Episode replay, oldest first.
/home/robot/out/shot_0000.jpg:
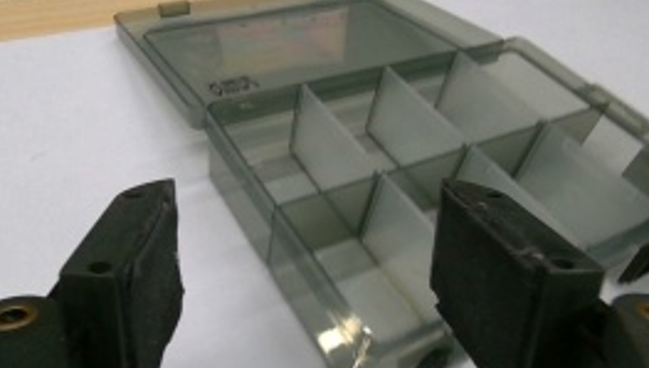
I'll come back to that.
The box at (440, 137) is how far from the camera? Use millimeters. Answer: 256 millimetres
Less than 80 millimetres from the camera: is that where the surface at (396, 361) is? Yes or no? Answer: No
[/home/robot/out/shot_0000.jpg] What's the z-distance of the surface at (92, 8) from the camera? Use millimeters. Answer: 394 millimetres
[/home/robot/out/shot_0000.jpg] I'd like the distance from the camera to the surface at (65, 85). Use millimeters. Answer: 290 millimetres
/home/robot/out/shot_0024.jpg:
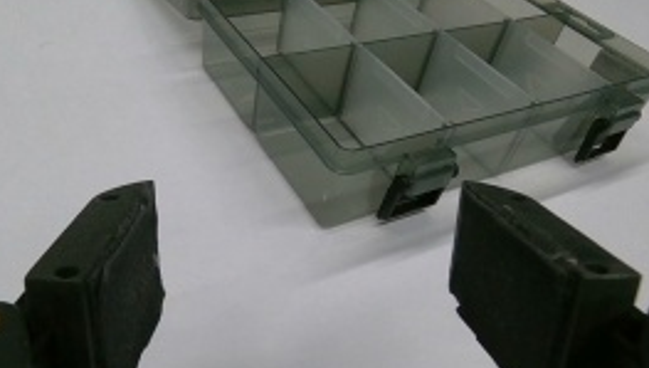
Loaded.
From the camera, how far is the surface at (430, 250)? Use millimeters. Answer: 218 millimetres
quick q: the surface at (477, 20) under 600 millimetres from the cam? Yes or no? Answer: Yes
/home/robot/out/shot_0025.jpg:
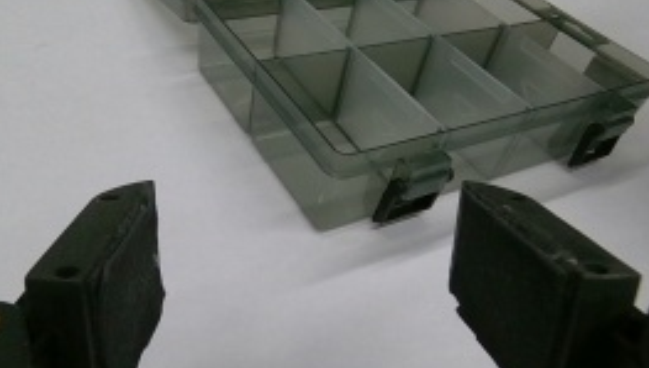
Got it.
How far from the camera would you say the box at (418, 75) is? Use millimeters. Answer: 279 millimetres
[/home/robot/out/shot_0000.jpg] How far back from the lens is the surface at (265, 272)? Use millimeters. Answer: 223 millimetres
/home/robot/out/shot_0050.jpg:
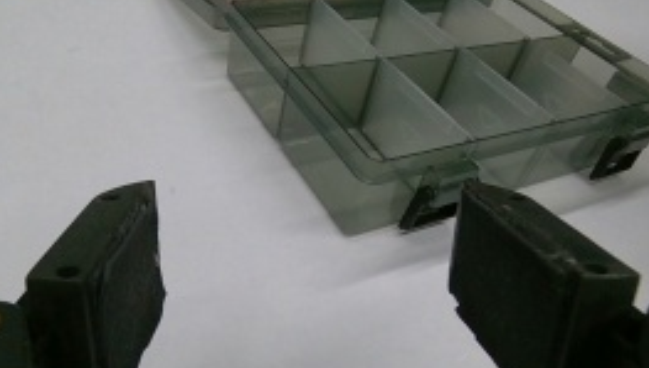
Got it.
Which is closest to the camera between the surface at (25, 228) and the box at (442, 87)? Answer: The surface at (25, 228)
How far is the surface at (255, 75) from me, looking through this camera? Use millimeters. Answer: 258 millimetres
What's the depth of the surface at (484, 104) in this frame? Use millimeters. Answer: 267 millimetres
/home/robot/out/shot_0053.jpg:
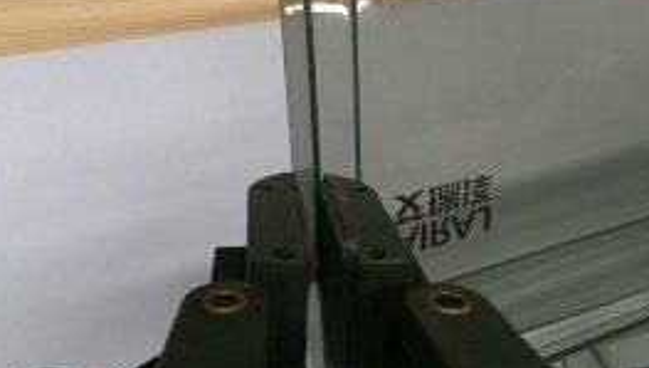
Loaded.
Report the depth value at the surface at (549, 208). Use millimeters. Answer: 185 millimetres
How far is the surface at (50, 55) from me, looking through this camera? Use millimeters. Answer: 182 millimetres
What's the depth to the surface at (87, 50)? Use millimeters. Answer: 187 millimetres
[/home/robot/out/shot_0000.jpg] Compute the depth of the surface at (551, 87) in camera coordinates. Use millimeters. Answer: 311 millimetres
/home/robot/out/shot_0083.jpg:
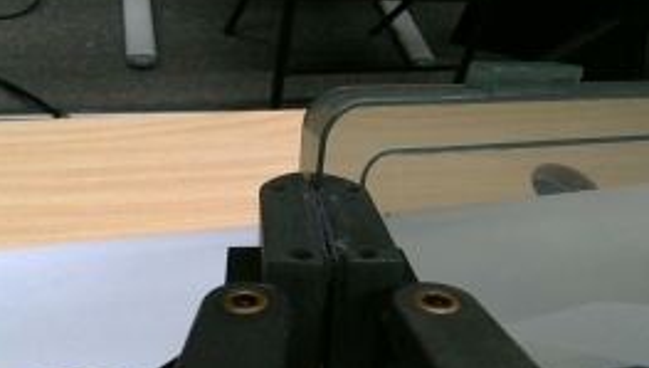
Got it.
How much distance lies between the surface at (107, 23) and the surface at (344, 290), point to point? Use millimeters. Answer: 1459 millimetres
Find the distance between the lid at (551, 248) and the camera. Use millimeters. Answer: 159 millimetres
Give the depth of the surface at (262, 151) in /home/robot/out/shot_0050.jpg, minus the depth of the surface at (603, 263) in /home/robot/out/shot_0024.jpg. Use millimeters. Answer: 170 millimetres
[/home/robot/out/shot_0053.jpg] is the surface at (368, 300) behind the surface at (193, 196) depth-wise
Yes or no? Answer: No
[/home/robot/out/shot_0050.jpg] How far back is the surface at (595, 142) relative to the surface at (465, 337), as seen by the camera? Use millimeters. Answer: 70 millimetres
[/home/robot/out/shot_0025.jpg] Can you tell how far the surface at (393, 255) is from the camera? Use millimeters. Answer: 214 millimetres
